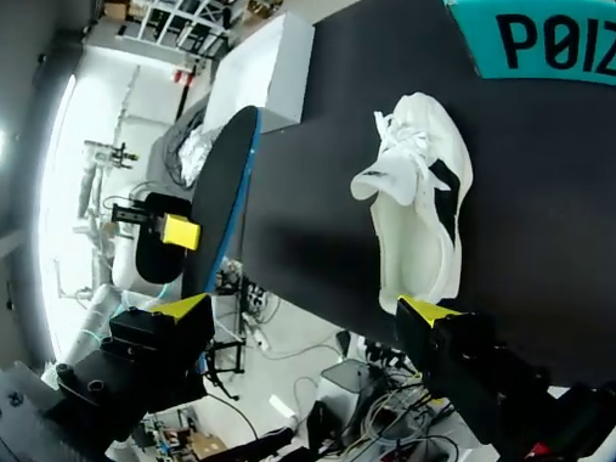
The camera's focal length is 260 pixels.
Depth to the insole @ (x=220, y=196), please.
19.0 cm
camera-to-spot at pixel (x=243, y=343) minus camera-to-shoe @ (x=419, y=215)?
179.9 cm
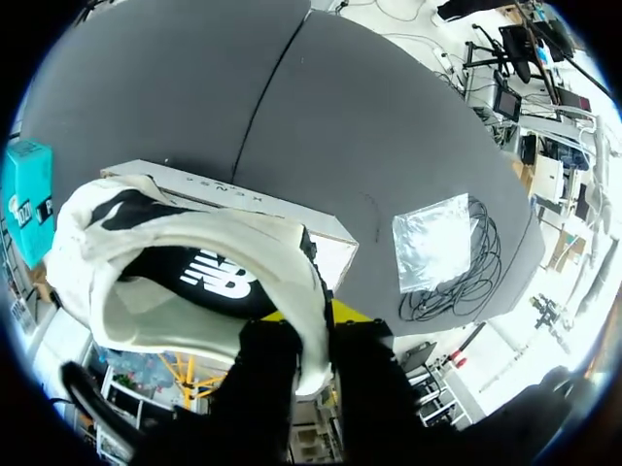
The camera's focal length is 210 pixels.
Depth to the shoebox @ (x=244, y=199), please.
25.9 cm
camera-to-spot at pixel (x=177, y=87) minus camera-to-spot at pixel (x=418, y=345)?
-199.5 cm
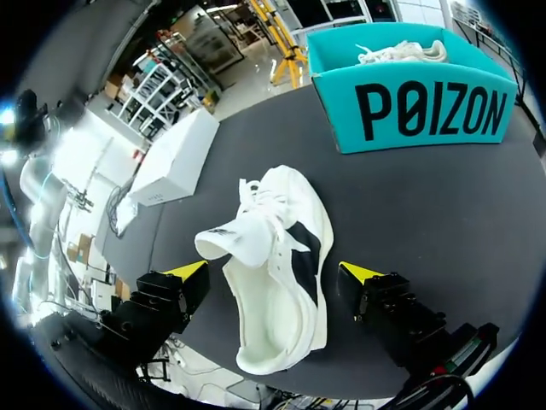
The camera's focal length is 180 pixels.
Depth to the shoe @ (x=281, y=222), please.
20.1 cm
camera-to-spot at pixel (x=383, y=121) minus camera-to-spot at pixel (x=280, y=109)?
-24.0 cm
